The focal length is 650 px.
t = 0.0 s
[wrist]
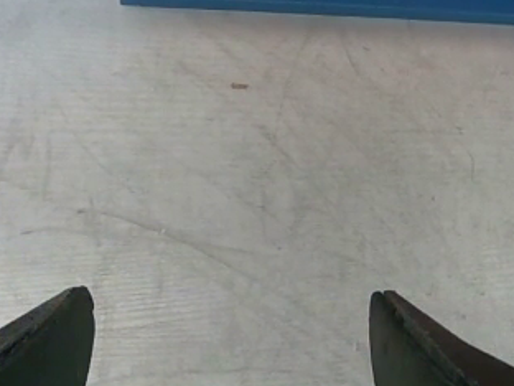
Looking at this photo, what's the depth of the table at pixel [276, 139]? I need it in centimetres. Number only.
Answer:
40
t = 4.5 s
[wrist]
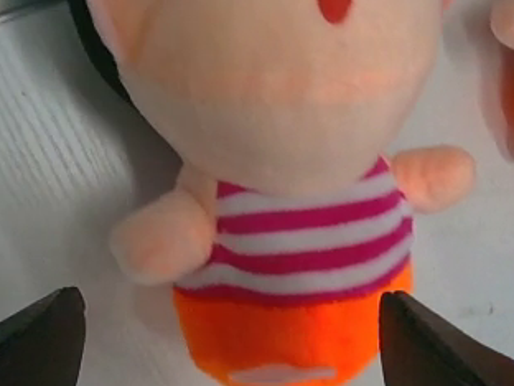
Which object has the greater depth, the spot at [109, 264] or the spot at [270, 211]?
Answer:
spot at [109, 264]
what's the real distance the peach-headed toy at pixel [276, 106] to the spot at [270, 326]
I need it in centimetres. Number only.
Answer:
6
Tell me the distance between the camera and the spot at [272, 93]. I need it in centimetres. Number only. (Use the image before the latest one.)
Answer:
40
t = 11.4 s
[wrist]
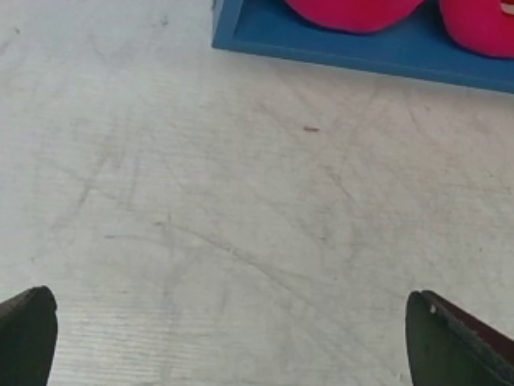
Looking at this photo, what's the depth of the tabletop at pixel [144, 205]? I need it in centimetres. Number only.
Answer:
39
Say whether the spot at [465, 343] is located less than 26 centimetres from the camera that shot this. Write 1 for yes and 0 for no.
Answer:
1
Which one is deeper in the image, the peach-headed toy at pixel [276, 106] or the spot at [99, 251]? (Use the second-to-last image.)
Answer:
spot at [99, 251]
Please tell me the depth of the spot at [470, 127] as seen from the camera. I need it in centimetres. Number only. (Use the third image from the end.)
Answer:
43
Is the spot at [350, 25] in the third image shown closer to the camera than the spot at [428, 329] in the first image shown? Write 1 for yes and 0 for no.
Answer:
0
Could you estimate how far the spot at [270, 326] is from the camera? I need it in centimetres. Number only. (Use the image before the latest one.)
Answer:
18
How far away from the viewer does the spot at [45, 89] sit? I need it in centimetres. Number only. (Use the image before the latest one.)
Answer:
22
